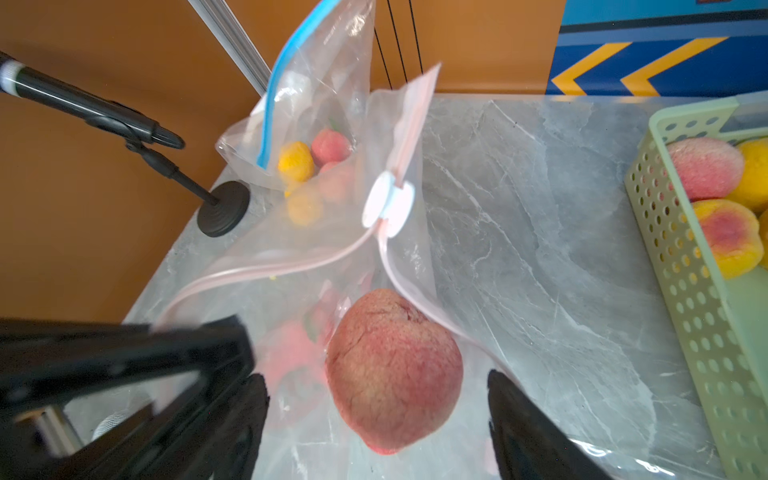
**Question:** The green basket @ [694, 292] is on the left or the right of the end effector?
**Answer:** The green basket @ [694, 292]? right.

**Question:** what's the forward distance to the green basket @ [694, 292] from the fingertips along the gripper's axis
(in cm)
**Answer:** I'd say 11.4 centimeters.

